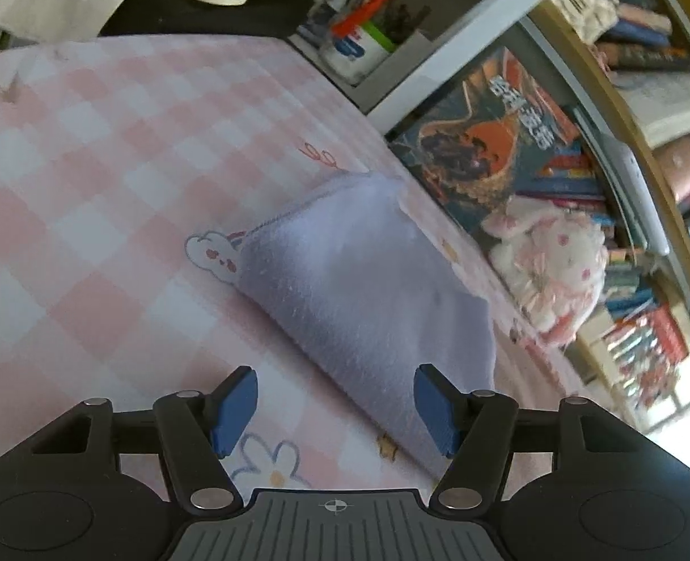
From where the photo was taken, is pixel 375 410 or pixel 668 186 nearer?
pixel 375 410

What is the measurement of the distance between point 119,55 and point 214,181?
121mm

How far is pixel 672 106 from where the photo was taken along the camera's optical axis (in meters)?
0.474

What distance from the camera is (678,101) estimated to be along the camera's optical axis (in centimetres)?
47.2

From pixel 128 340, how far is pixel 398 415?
134 millimetres

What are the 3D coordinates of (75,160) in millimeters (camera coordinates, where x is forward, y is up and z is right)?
(160, 54, -123)

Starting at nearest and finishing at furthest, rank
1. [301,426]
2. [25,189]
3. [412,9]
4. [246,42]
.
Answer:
[25,189] → [301,426] → [246,42] → [412,9]

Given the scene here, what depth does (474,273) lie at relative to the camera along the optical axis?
20.86 inches

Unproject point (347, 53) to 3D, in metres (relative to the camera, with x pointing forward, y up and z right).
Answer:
(0.599, 0.356, 0.006)

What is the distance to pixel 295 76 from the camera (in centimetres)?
46.8

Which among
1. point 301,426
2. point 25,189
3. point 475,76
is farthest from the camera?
point 475,76

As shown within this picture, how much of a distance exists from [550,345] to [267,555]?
689 mm

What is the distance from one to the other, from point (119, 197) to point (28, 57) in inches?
4.43

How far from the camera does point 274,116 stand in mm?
350

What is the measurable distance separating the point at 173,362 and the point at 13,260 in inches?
2.84

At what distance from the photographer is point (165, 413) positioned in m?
0.087

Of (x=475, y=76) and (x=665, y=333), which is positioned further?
(x=665, y=333)

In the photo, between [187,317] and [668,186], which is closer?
[187,317]

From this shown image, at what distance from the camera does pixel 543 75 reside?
0.657 m

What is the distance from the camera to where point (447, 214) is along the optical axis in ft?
1.952

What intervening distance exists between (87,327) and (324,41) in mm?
635

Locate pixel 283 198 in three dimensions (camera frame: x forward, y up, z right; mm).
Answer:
(280, 55, -42)

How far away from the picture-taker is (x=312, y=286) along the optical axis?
0.657ft
